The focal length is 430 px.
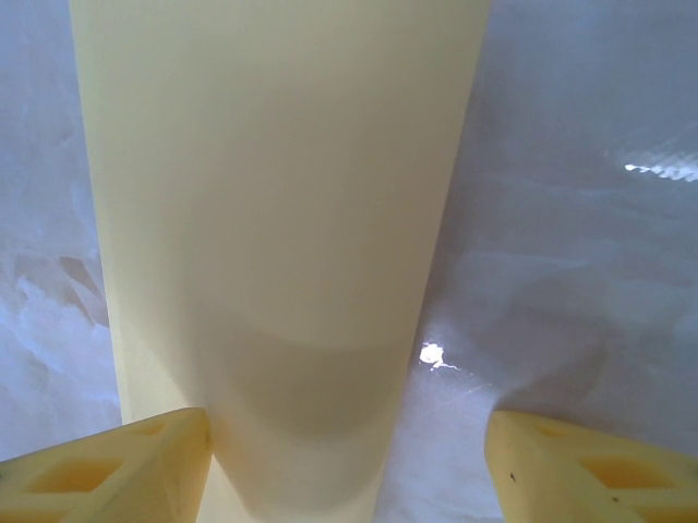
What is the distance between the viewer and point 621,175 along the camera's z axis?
6.9 centimetres

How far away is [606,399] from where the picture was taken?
8.2 cm

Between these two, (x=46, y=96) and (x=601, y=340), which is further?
(x=46, y=96)

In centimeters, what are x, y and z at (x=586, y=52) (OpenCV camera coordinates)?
(3.6, -3.3, 6.5)

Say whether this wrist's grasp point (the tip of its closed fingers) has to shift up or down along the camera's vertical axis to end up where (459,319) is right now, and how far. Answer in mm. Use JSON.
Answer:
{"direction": "up", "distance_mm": 24}

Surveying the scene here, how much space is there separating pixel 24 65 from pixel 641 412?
0.154 meters

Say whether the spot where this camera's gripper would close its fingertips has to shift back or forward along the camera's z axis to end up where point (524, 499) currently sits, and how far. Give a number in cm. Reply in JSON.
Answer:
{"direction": "back", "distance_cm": 1.7}

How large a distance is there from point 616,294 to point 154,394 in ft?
0.388

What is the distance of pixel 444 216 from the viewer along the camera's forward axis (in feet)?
0.264

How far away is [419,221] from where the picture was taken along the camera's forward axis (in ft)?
0.266

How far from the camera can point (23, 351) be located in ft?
0.462

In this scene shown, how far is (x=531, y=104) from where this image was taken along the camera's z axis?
0.229 ft

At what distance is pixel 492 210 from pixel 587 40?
0.029m

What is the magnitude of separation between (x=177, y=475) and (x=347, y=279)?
0.158ft

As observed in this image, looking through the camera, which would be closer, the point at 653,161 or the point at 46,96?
the point at 653,161

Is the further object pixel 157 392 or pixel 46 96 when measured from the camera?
pixel 157 392

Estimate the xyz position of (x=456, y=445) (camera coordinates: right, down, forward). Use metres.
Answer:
(0.024, 0.041, 0.097)

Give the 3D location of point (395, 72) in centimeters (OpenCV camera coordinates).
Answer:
(0.8, -3.3, 7.3)

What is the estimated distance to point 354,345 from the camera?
94mm

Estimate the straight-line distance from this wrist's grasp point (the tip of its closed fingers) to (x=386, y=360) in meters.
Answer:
0.017

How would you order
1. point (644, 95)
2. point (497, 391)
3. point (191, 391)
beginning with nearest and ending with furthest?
point (644, 95)
point (497, 391)
point (191, 391)

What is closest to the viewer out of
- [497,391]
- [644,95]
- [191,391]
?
[644,95]

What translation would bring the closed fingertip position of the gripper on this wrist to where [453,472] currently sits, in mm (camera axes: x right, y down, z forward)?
(24, 13, 7)

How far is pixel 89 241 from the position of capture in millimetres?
113

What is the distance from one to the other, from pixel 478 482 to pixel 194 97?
0.105m

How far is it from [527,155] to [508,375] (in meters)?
0.044

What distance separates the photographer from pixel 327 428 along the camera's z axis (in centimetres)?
10.4
